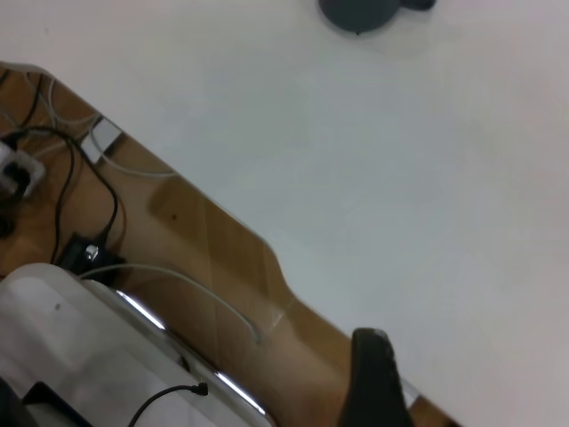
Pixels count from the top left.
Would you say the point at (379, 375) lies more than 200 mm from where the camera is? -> No
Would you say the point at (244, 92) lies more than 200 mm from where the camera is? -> Yes
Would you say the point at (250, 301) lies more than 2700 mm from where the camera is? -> No
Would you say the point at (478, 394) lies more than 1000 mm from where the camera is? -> No
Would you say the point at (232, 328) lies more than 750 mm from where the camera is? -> Yes
